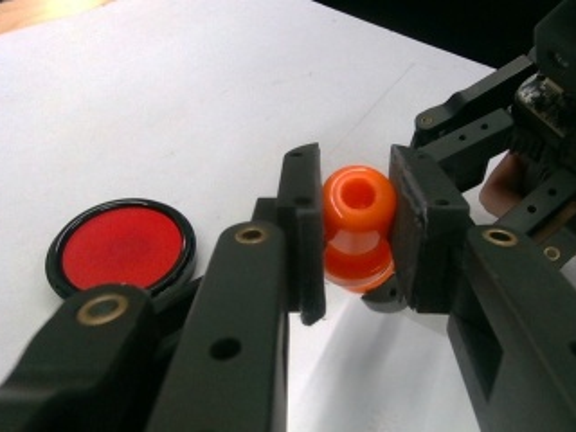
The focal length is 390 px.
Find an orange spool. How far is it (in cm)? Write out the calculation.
Position in the image: (357, 189)
Edge pixels: (359, 166), (359, 292)
Size in pixels = 292 - 166 = 126 px
Physical size ≈ 3.5 cm
Depth = focal length × physical size / size in pixels = 390 × 3.5 / 126 = 10.8 cm
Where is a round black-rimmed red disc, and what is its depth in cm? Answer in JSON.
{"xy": [125, 245], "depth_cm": 19.7}
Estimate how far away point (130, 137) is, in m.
0.27
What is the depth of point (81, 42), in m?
0.34
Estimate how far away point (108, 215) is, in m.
0.21
